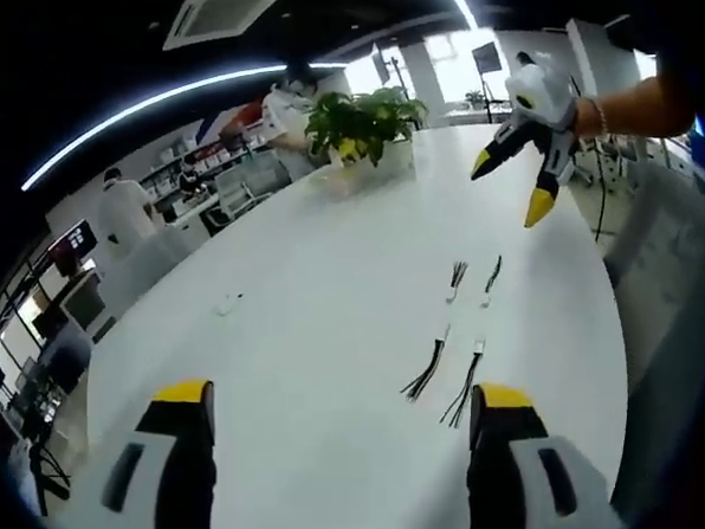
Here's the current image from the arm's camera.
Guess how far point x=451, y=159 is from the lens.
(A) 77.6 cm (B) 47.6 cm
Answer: (A)
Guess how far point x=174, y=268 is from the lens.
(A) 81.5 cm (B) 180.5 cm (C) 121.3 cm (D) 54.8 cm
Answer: (A)
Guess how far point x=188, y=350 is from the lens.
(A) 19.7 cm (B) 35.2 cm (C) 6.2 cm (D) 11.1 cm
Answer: (B)
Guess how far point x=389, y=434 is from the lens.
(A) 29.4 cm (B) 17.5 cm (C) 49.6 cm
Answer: (B)
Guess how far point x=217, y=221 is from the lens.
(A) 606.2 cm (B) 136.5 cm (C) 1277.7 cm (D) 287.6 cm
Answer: (D)
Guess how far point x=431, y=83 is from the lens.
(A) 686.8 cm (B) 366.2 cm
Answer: (B)
